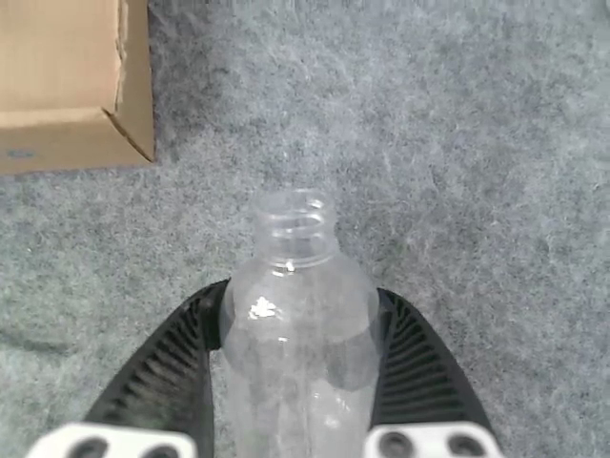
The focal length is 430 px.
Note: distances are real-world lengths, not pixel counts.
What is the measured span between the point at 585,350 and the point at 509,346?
3.8 centimetres

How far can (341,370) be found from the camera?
0.422 feet

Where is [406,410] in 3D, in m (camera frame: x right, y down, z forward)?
(0.018, 0.036, 0.086)

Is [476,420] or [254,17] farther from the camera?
[254,17]

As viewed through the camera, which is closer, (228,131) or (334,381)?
(334,381)

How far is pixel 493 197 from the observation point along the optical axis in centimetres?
20.6

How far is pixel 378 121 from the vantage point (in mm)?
205

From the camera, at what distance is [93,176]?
0.186 meters

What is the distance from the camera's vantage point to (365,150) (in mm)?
202

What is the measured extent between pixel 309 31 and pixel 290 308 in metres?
0.143

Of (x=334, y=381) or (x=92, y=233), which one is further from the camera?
(x=92, y=233)

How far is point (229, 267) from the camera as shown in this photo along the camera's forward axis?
7.36 inches

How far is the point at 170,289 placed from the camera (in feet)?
0.599

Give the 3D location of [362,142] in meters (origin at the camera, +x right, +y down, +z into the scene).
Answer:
(0.023, -0.041, 0.202)

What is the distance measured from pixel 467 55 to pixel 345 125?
0.073 m

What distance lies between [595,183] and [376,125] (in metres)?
0.113

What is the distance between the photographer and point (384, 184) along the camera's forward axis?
7.89 inches
